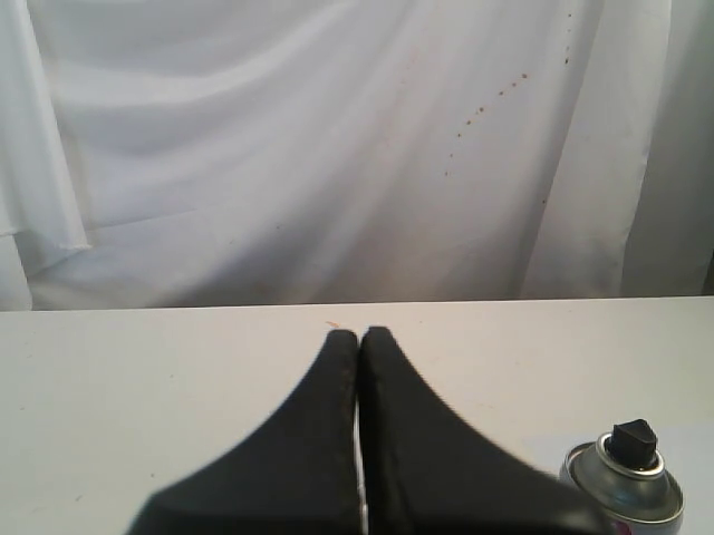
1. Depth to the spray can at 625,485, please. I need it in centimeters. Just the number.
33.7
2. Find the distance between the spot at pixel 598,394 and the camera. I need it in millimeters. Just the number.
581
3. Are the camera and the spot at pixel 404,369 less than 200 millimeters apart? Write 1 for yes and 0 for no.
1
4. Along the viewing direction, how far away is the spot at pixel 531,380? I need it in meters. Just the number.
0.597
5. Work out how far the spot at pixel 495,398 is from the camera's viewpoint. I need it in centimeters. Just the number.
56.4
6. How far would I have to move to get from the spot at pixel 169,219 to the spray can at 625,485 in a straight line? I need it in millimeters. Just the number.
692
